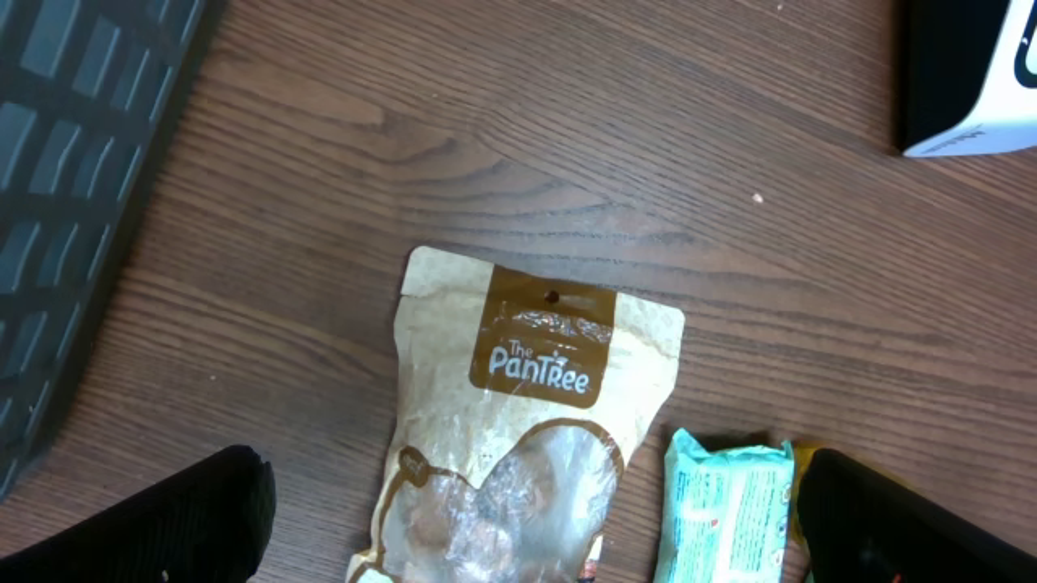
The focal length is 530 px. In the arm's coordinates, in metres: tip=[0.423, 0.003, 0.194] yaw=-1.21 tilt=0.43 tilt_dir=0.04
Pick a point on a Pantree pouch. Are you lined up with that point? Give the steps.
Pantree pouch: pixel (538, 357)
Going straight down, the gripper lands at: (469, 341)
Error right in the image ≈ 0.035 m
Error up in the image ≈ -0.008 m
Image right, in the arm's axes = (cos(yaw), sin(yaw)) = (cos(-1.21), sin(-1.21)) = (0.353, -0.936)
Image up, in the arm's axes = (-sin(yaw), cos(yaw)) = (0.936, 0.353)
Move = error right × image right + error up × image up = 0.035 × (0.353, -0.936) + (-0.008) × (0.936, 0.353) = (0.005, -0.036) m
New position = tip + move = (0.423, 0.003) + (0.005, -0.036) = (0.428, -0.033) m
Length of the move = √(0.005² + (-0.036)²) = 0.036 m
Lined up (within 0.02 m)? 0.036 ≥ 0.02, so no
